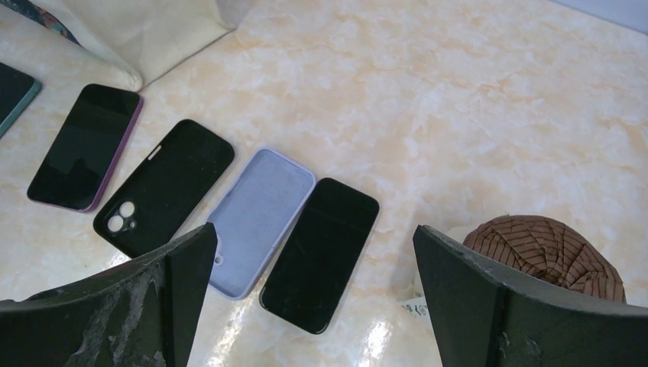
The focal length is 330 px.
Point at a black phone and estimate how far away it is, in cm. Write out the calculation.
Pixel: (302, 290)
Opposite edges: (288, 320), (354, 188)
Size in pixels = sqrt((354 - 288)**2 + (320 - 188)**2) = 148 px
Physical size ~ 14.7 cm
Distance from the camera = focal length * physical size / size in pixels = 330 * 14.7 / 148 = 32.8 cm
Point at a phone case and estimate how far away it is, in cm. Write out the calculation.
Pixel: (167, 185)
Opposite edges: (117, 247), (211, 132)
Size in pixels = sqrt((211 - 117)**2 + (247 - 132)**2) = 149 px
Physical size ~ 15.3 cm
Distance from the camera = focal length * physical size / size in pixels = 330 * 15.3 / 149 = 33.9 cm
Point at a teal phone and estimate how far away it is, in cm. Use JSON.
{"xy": [19, 86], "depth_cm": 37.6}
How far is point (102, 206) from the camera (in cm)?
34.6
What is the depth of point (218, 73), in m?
0.400
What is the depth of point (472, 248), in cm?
23.0
